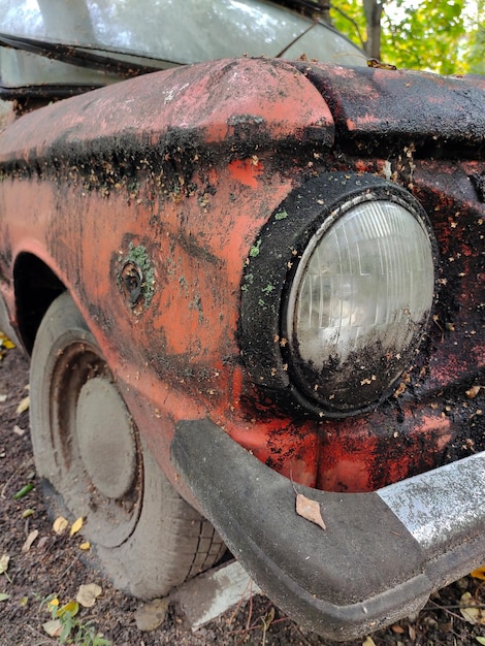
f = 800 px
**The wheel rim near (94, 444), length end to end in mm? A rough figure will do. Answer in JSON.**
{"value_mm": 320}

**What is the longest dimension of the hubcap in mm? A rough figure will do. Answer in JSON.**
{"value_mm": 174}

**How long would a straight line from the hubcap near (105, 438) to the wheel rim near (94, 444) be in mm? A rough figure will do. Answer in JSON.**
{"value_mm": 46}

